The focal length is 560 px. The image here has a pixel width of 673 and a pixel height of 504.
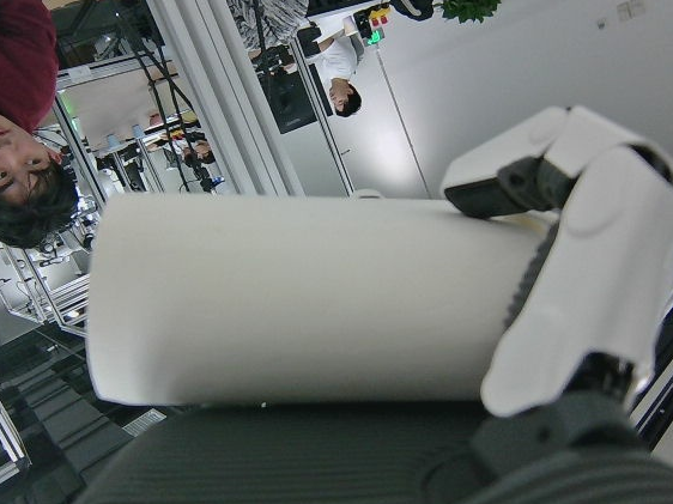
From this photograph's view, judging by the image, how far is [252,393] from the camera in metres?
0.110

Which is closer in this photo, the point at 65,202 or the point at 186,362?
the point at 186,362

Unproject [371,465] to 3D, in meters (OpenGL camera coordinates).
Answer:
(0.006, -0.036, -0.094)

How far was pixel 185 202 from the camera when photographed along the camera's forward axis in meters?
0.116

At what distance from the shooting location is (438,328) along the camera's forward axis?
0.107m

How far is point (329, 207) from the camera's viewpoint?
12.0 cm

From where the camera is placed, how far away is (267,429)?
10.7 centimetres

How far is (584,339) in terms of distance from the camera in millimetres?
87

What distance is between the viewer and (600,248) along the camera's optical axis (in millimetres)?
89

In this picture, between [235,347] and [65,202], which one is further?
[65,202]

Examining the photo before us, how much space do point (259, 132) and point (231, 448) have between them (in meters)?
0.429

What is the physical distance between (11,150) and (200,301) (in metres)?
1.198

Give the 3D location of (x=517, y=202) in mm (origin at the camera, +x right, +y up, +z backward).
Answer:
(36, 10, -110)

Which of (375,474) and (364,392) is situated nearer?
(375,474)

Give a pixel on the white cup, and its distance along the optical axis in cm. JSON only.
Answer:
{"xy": [297, 301], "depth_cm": 10.6}

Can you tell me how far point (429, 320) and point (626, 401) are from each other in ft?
0.115

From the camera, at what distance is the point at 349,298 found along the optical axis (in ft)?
0.350

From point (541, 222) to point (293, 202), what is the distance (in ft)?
0.175
